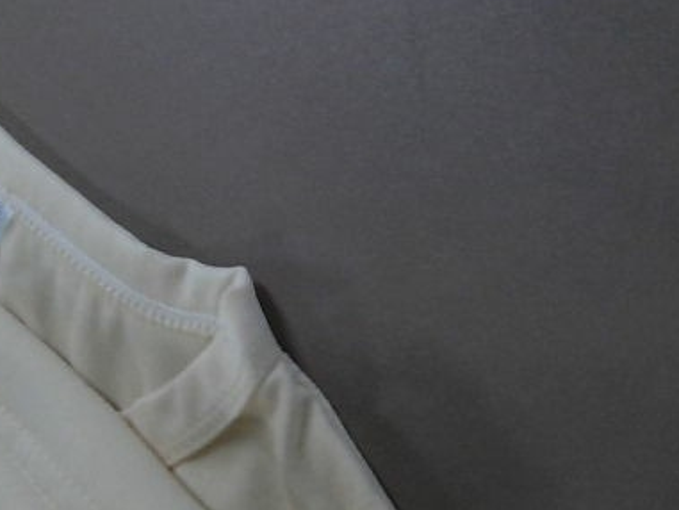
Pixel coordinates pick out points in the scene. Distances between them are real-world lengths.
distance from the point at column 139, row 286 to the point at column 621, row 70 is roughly 12 cm
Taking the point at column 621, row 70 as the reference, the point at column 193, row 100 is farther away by 4 cm.
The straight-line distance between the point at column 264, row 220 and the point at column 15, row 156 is 8 cm.
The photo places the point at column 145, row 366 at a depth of 19 cm.
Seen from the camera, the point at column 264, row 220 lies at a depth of 19 cm.
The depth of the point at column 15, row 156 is 22 cm.
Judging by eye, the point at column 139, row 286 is 20 cm from the camera.
